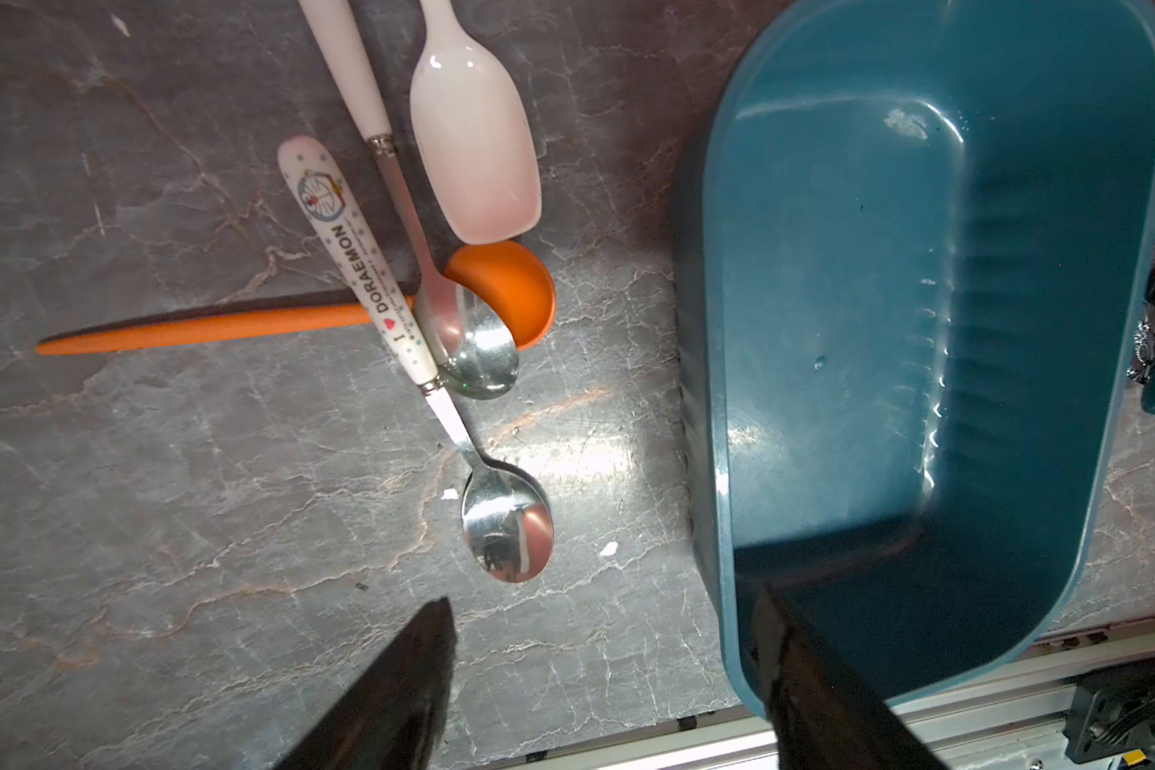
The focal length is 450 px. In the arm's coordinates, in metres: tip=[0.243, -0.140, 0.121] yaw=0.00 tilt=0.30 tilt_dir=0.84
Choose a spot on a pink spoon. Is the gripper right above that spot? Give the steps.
Pink spoon: pixel (477, 166)
Where the gripper would land: (556, 423)
Gap right in the picture ~ -0.026 m
Gap up in the picture ~ 0.096 m
Picture right, in the arm's axes = (cos(yaw), sin(yaw)) = (cos(0.00), sin(0.00)) = (1.000, 0.000)
Picture up, in the arm's axes = (-sin(yaw), cos(yaw)) = (0.000, 1.000)
Move = gap right * picture right + gap up * picture up = -0.026 * (1.000, 0.000) + 0.096 * (0.000, 1.000) = (-0.026, 0.096) m
Goal = tip + move = (0.243, -0.140) + (-0.026, 0.096) = (0.217, -0.044) m
Distance to move = sqrt((-0.026)**2 + 0.096**2) = 0.099 m
Lined up (within 0.02 m)? 0.099 >= 0.02, so no
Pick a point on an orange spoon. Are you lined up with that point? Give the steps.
Orange spoon: pixel (504, 291)
Where the gripper would land: (556, 423)
Gap right in the picture ~ -0.019 m
Gap up in the picture ~ 0.056 m
Picture right, in the arm's axes = (cos(yaw), sin(yaw)) = (cos(0.00), sin(0.00)) = (1.000, 0.000)
Picture up, in the arm's axes = (-sin(yaw), cos(yaw)) = (0.000, 1.000)
Move = gap right * picture right + gap up * picture up = -0.019 * (1.000, 0.000) + 0.056 * (0.000, 1.000) = (-0.019, 0.056) m
Goal = tip + move = (0.243, -0.140) + (-0.019, 0.056) = (0.224, -0.084) m
Distance to move = sqrt((-0.019)**2 + 0.056**2) = 0.059 m
Lined up (within 0.02 m)? 0.059 >= 0.02, so no
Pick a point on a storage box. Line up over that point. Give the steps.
Storage box: pixel (839, 313)
Where the gripper would land: (556, 423)
Gap right in the picture ~ 0.130 m
Gap up in the picture ~ 0.042 m
Picture right, in the arm's axes = (cos(yaw), sin(yaw)) = (cos(0.00), sin(0.00)) = (1.000, 0.000)
Picture up, in the arm's axes = (-sin(yaw), cos(yaw)) = (0.000, 1.000)
Move = gap right * picture right + gap up * picture up = 0.130 * (1.000, 0.000) + 0.042 * (0.000, 1.000) = (0.130, 0.042) m
Goal = tip + move = (0.243, -0.140) + (0.130, 0.042) = (0.373, -0.098) m
Distance to move = sqrt(0.130**2 + 0.042**2) = 0.137 m
Already lined up (within 0.02 m)? 0.137 >= 0.02, so no
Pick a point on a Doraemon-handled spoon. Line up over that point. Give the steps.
Doraemon-handled spoon: pixel (504, 521)
Where the gripper would land: (556, 423)
Gap right in the picture ~ -0.024 m
Gap up in the picture ~ -0.035 m
Picture right, in the arm's axes = (cos(yaw), sin(yaw)) = (cos(0.00), sin(0.00)) = (1.000, 0.000)
Picture up, in the arm's axes = (-sin(yaw), cos(yaw)) = (0.000, 1.000)
Move = gap right * picture right + gap up * picture up = -0.024 * (1.000, 0.000) + (-0.035) * (0.000, 1.000) = (-0.024, -0.035) m
Goal = tip + move = (0.243, -0.140) + (-0.024, -0.035) = (0.219, -0.175) m
Distance to move = sqrt((-0.024)**2 + (-0.035)**2) = 0.042 m
Already lined up (within 0.02 m)? 0.042 >= 0.02, so no
